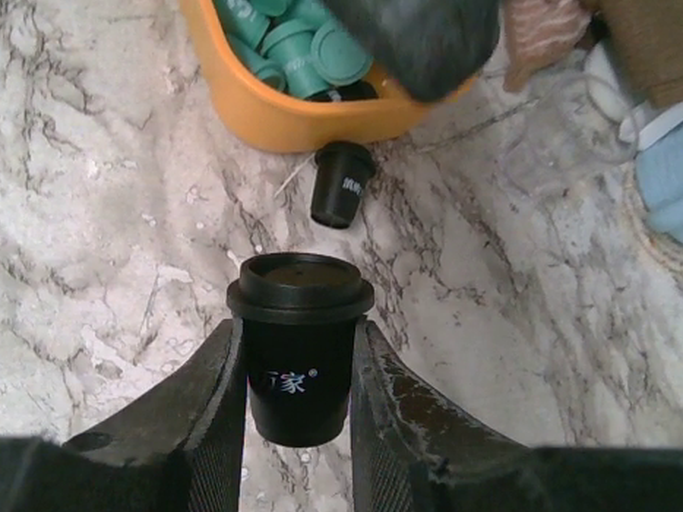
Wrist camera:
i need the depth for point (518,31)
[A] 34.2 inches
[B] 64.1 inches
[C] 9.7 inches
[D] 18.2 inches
[D]
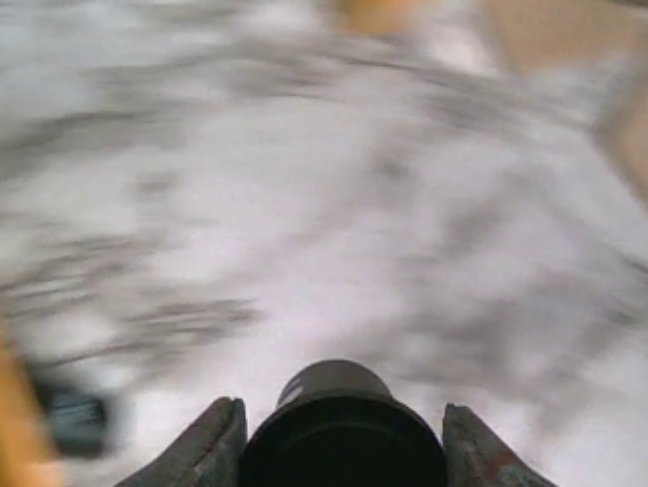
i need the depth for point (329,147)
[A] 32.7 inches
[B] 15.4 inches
[B]
